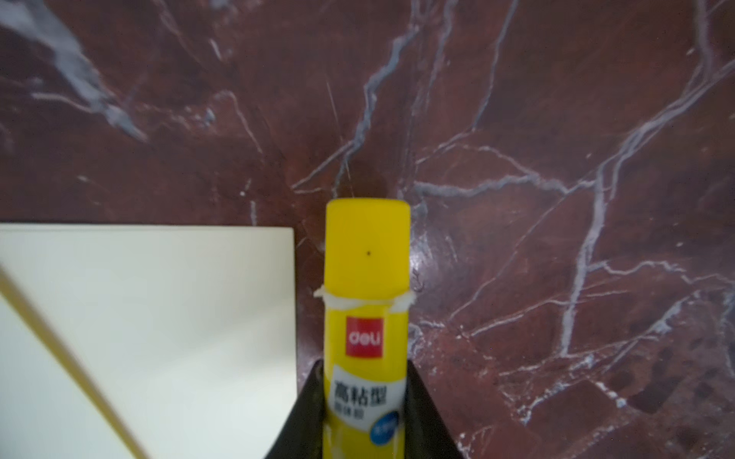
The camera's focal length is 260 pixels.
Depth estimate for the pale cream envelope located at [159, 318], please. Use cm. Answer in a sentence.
From where the picture was taken, the pale cream envelope located at [159, 318] is about 9.1cm away.
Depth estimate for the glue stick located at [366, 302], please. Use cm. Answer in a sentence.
From where the picture was taken, the glue stick located at [366, 302] is about 6.8cm away.
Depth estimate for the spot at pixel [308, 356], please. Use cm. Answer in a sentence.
From where the picture was taken, the spot at pixel [308, 356] is about 10.4cm away.
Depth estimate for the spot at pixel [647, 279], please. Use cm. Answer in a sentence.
From where the picture was taken, the spot at pixel [647, 279] is about 12.0cm away.
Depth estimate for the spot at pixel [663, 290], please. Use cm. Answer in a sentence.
From where the picture was taken, the spot at pixel [663, 290] is about 12.3cm away.
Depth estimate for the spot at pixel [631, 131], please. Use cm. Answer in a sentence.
From where the picture was taken, the spot at pixel [631, 131] is about 9.9cm away.
